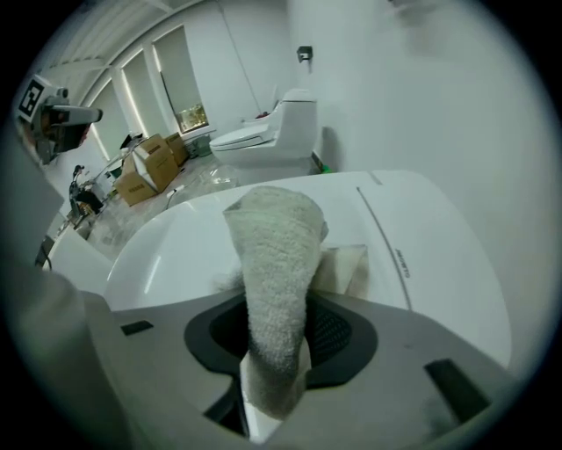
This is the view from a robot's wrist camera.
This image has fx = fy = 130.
[INFO] the point at (264, 210) range from camera: 9 cm.
[INFO] the point at (255, 150) ↔ the point at (317, 213) distance: 78 cm.
[INFO] the point at (326, 170) vs the point at (178, 271) nearer: The point at (178, 271).
[INFO] the point at (219, 124)-the point at (255, 150) closer to camera: The point at (255, 150).
[INFO] the point at (224, 124) observed depth: 201 cm.
[INFO] distance the point at (326, 170) to the point at (224, 124): 226 cm.
[INFO] camera range to the point at (317, 213): 10 cm.
